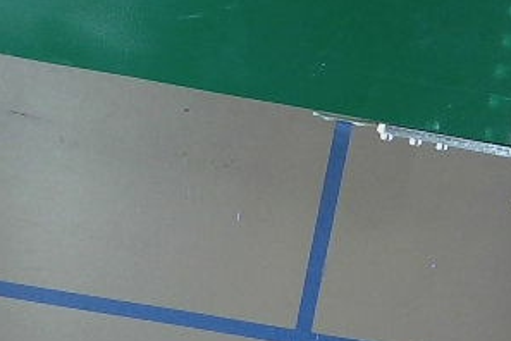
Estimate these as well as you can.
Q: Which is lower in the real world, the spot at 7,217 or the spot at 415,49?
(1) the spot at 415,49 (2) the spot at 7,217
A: 2
